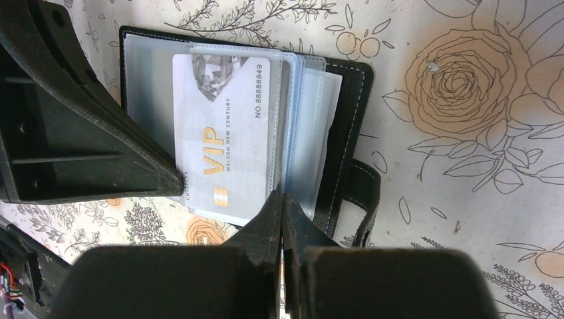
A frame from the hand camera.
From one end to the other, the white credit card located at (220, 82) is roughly 86 millimetres.
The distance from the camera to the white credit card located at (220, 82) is 138 millimetres.
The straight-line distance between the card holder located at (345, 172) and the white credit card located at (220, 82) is 73 millimetres.
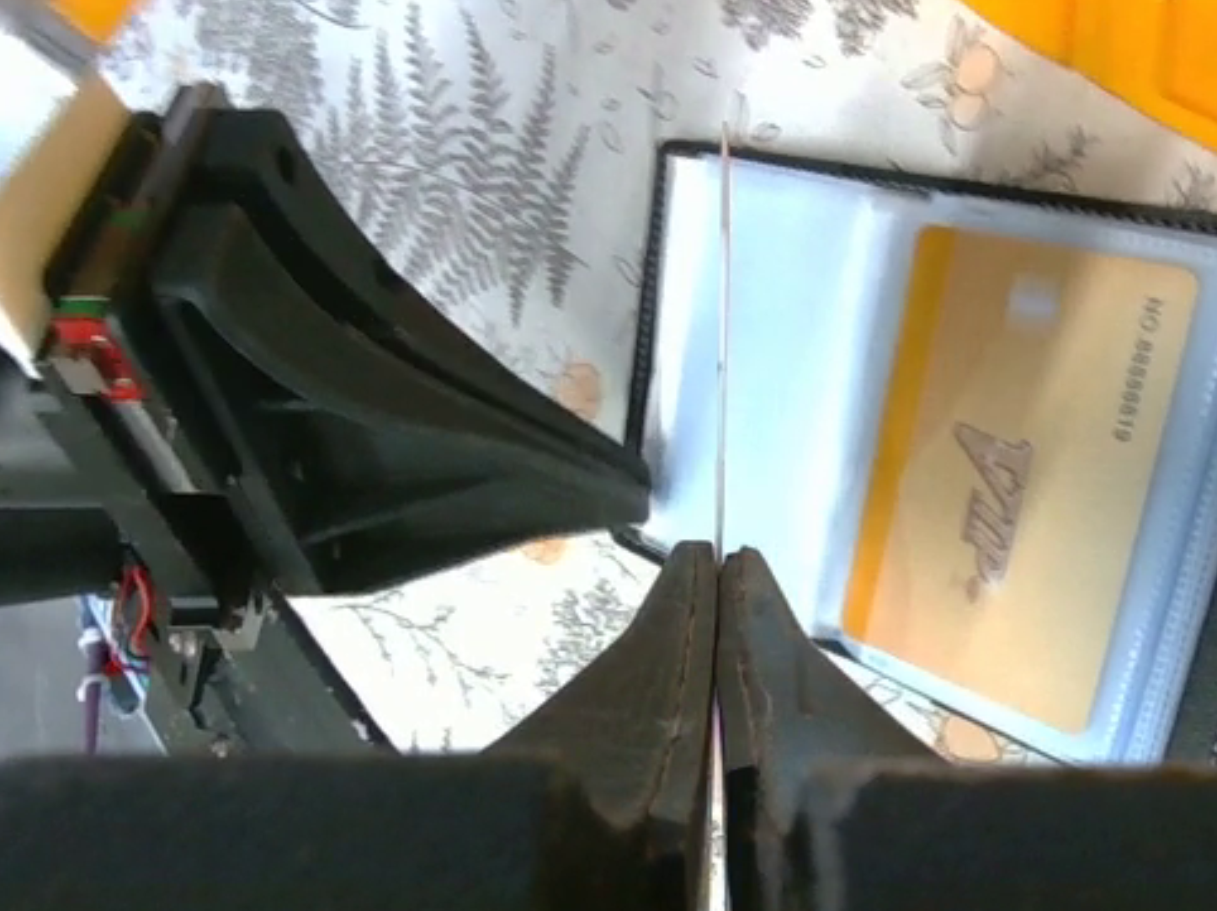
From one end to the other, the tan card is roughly 86 millimetres.
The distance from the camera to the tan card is 198 millimetres.
